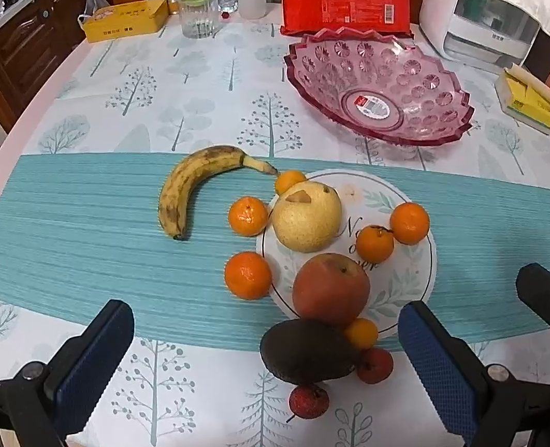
Between pixel column 198, row 373 and pixel column 46, row 208, how far is it?
Options: 62.9 cm | 29.0 cm
Answer: 29.0 cm
Check whether the distance from the camera to pixel column 400, row 330 is below 30 cm.
Options: Yes | No
Answer: Yes
For pixel column 198, row 373 and pixel column 360, row 224, which is farther from the camera?
Options: pixel column 360, row 224 | pixel column 198, row 373
Answer: pixel column 360, row 224
I'd like the distance from the camera to pixel column 331, row 158.
Options: 19.4 cm | 39.8 cm | 81.3 cm | 9.5 cm
Answer: 39.8 cm
Which has more distance from the camera: pixel column 145, row 52 or pixel column 516, row 252?
Options: pixel column 145, row 52 | pixel column 516, row 252
Answer: pixel column 145, row 52
